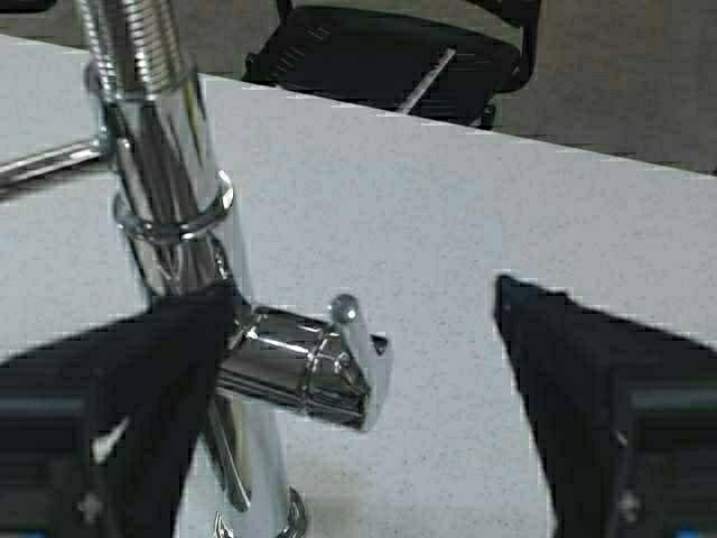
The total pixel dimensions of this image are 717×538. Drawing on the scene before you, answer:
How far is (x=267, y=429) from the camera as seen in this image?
1.073 feet

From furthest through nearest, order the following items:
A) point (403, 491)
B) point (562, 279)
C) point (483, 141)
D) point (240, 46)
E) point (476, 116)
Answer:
point (240, 46), point (476, 116), point (483, 141), point (562, 279), point (403, 491)

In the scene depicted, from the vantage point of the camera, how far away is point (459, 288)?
0.55 metres

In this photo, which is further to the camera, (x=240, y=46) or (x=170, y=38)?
(x=240, y=46)

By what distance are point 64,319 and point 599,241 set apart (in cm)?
41.8

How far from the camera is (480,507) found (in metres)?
0.43

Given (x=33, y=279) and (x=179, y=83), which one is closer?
(x=179, y=83)

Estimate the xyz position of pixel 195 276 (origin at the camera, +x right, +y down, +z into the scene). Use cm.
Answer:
(-6.1, 0.8, 22.8)

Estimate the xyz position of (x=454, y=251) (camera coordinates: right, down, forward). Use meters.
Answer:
(0.052, 0.000, 0.575)

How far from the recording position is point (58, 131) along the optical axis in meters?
0.69

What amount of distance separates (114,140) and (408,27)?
1.38 meters

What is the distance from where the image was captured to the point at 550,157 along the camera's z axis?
0.66 metres

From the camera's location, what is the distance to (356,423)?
263mm

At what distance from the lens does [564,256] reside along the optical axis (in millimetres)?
572

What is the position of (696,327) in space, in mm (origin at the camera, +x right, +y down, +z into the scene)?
(224, 56, 522)

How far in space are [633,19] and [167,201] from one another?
286.4 centimetres

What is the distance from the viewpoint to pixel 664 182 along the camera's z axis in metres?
0.64

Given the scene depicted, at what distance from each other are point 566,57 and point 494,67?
1.27 m

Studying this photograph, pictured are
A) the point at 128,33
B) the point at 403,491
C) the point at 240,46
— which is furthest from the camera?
the point at 240,46

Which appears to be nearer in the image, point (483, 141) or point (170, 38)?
point (170, 38)

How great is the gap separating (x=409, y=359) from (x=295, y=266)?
0.12 metres

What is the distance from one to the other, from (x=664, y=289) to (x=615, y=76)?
209.2cm

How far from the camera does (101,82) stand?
0.625ft
